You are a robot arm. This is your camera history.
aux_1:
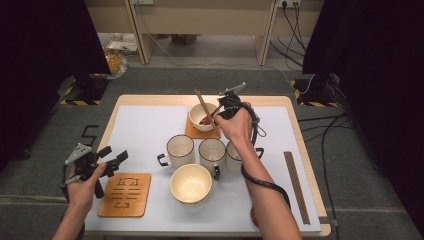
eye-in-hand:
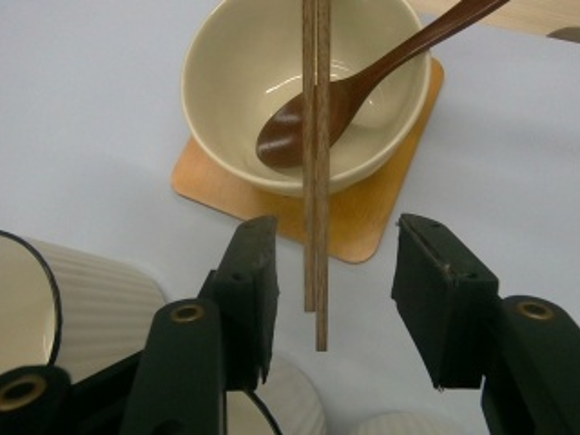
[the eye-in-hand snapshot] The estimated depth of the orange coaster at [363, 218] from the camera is 22.9 centimetres.
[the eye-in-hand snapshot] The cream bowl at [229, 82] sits 22.4 centimetres from the camera.
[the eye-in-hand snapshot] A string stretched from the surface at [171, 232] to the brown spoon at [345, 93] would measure 13.8 centimetres.
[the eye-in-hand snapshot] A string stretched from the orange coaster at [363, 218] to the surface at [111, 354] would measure 14.6 centimetres.
